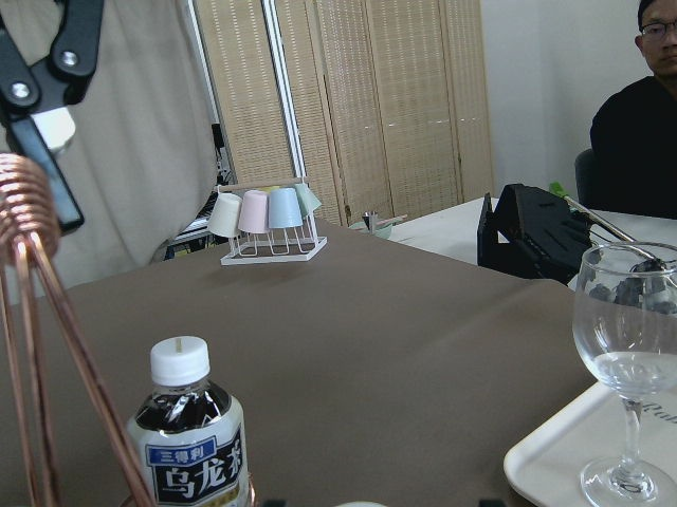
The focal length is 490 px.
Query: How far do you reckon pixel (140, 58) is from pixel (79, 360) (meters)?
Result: 1.81
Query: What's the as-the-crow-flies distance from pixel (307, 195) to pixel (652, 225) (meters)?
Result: 0.86
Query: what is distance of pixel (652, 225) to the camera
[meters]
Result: 1.22
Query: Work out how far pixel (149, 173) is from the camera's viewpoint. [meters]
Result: 1.77
